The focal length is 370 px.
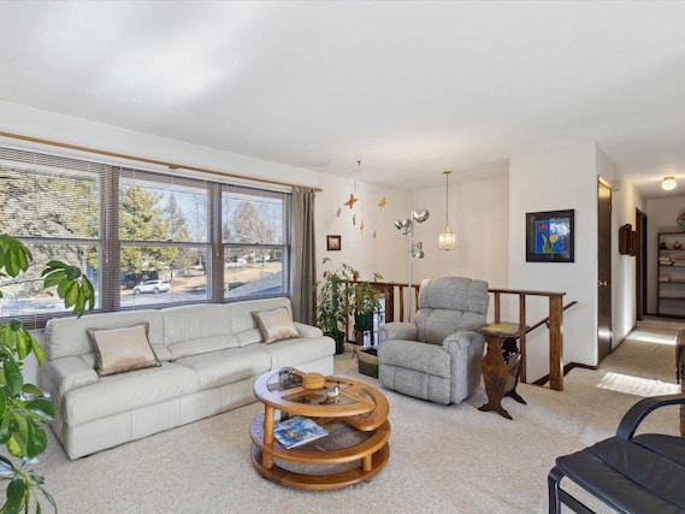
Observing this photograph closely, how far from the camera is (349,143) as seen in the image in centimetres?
399

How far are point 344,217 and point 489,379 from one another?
3.25 m

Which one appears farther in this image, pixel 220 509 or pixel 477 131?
pixel 477 131

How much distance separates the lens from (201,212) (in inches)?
162

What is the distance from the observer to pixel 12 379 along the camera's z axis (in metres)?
0.83

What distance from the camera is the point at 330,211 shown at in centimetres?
542

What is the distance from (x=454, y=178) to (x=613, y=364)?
10.4ft

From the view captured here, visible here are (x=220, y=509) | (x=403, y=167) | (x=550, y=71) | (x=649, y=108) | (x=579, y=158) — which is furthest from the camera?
(x=403, y=167)

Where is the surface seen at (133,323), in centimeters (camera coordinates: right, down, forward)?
(-179, 57, 308)

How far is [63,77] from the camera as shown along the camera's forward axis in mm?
2464

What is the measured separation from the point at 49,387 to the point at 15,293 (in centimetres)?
93

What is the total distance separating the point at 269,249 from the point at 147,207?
154 cm

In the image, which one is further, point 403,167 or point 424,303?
point 403,167

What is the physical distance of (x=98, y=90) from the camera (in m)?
2.66

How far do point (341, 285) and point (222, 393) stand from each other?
247cm

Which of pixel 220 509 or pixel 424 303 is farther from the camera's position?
pixel 424 303

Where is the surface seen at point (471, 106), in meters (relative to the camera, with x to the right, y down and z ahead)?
(1.03, -1.22, 3.04)

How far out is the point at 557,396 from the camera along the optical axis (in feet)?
11.2

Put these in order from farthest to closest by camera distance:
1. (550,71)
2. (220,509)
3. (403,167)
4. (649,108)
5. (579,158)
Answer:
1. (403,167)
2. (579,158)
3. (649,108)
4. (550,71)
5. (220,509)

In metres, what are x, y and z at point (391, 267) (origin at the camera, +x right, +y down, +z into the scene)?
(0.85, 0.19, 6.52)

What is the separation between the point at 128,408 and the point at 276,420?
100 cm

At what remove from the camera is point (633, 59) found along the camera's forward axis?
2364 millimetres

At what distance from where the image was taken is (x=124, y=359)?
270cm
